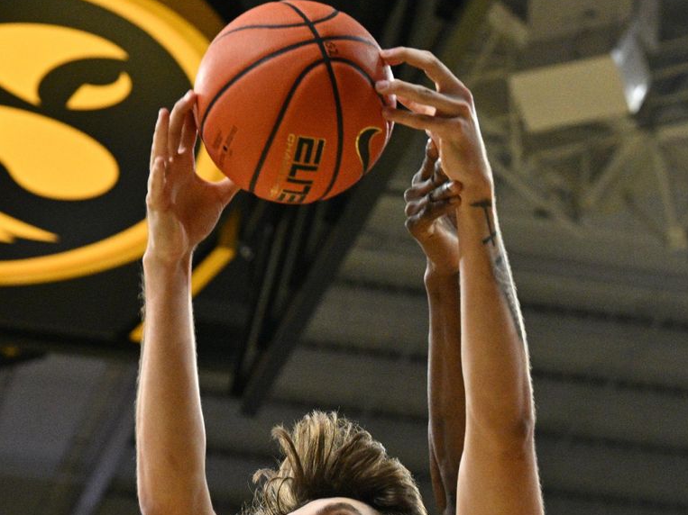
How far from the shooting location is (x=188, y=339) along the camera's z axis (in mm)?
2414

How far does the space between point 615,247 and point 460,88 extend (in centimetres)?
1009

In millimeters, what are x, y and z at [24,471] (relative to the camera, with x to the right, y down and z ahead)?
(-4215, 2828, 14872)

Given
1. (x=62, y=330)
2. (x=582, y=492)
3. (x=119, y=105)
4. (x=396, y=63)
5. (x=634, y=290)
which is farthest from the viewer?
(x=582, y=492)

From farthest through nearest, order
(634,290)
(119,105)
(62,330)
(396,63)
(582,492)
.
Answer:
(582,492) > (634,290) > (62,330) > (119,105) > (396,63)

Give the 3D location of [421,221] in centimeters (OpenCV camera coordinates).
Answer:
(16, -8, 235)

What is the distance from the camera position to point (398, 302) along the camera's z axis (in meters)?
12.8

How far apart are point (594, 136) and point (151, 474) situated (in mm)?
7398

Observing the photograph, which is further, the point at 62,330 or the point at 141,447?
the point at 62,330

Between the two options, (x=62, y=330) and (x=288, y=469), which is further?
(x=62, y=330)

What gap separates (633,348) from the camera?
523 inches

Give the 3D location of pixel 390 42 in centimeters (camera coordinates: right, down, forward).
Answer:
(18, -83, 437)

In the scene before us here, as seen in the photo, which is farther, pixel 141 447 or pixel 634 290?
pixel 634 290

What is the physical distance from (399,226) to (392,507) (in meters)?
9.30

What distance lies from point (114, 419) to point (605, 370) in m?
6.10

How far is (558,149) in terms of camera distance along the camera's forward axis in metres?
9.18

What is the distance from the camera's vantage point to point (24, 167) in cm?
500

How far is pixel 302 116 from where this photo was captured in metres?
2.42

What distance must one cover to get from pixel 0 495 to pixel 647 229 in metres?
9.43

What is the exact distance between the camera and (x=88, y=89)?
4.59 meters

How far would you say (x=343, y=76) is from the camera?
242 centimetres

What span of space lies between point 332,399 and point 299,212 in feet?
27.9

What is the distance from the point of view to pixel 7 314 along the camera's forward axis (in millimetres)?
5834
